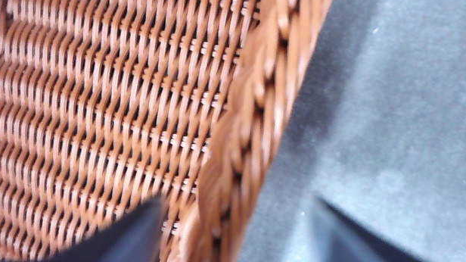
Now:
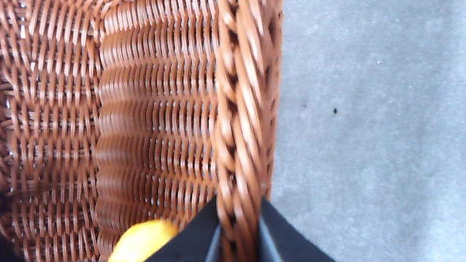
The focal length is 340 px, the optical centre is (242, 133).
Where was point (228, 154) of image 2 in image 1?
moved
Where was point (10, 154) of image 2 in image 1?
out of view
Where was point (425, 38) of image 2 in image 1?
[376, 194]
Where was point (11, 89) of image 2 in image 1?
out of view
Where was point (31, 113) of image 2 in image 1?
out of view
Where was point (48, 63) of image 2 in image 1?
out of view
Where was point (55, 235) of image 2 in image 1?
out of view
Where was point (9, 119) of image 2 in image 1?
out of view
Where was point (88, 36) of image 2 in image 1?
out of view
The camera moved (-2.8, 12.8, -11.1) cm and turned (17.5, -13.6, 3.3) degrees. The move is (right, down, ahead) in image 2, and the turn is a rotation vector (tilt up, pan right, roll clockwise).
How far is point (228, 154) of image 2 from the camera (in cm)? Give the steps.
In image 1: it moved, so can't triangulate
Depth by eye: about 10.6 cm
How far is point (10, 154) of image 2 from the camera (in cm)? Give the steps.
In image 1: out of view, so can't triangulate
Depth by eye: about 22.2 cm
